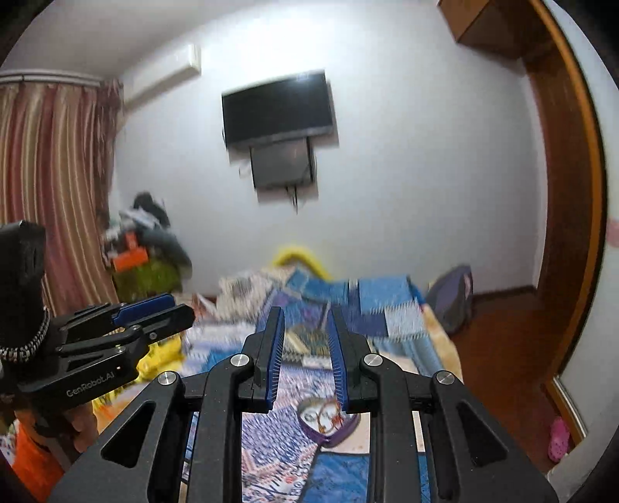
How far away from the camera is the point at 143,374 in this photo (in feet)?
1.808

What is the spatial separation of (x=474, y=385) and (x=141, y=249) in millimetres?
2233

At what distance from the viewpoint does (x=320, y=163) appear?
4.754ft

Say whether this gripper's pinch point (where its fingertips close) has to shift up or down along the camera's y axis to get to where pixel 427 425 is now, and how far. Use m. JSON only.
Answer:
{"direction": "down", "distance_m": 0.019}

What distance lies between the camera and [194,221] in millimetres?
1730

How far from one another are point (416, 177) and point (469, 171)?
1.388 ft

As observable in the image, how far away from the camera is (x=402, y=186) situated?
1.394 m

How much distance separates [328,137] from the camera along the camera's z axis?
4.562 ft

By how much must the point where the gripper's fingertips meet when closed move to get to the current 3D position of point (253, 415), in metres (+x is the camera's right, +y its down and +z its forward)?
(-0.085, 0.245, 0.219)

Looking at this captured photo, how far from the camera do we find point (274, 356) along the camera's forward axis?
0.084m

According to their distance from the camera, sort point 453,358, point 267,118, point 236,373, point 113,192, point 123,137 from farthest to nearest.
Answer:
point 113,192 → point 123,137 → point 267,118 → point 453,358 → point 236,373

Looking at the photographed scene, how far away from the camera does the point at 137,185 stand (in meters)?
1.736

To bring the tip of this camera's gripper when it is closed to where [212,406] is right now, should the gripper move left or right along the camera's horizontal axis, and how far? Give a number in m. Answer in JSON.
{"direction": "left", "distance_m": 0.026}

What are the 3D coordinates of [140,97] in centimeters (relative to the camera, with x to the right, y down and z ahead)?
(-146.0, -143.9, 142.5)

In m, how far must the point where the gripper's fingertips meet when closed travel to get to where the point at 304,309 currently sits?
0.689

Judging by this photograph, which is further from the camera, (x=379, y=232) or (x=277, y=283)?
(x=379, y=232)

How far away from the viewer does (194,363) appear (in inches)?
24.46

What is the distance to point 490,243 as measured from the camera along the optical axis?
1369 mm

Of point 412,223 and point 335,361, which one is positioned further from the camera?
point 412,223

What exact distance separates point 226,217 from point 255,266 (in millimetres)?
427

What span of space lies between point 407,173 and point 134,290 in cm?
209.6

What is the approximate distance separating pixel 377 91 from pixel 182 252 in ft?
6.074

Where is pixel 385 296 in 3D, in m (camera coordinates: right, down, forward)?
(0.303, 0.145, 0.821)

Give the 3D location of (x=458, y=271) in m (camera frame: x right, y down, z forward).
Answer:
(1.000, 0.099, 1.291)

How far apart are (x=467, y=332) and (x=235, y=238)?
5.807 feet

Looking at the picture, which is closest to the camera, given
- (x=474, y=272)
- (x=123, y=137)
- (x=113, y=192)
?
(x=474, y=272)

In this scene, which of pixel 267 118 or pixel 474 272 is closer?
pixel 267 118
